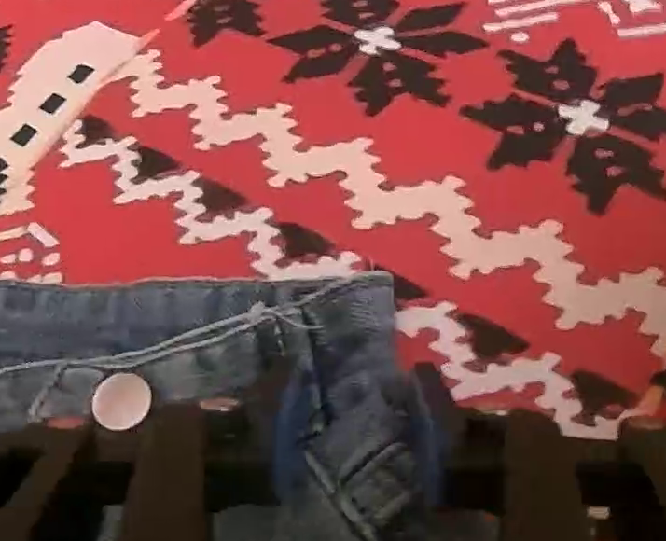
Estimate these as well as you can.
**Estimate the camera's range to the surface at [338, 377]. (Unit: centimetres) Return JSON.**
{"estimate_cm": 15.9}

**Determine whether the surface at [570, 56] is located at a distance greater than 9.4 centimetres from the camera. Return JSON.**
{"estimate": true}

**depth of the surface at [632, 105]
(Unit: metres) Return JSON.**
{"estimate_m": 0.210}

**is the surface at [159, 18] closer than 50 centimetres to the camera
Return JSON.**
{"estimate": true}

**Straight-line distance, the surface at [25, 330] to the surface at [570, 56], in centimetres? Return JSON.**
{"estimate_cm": 20.2}

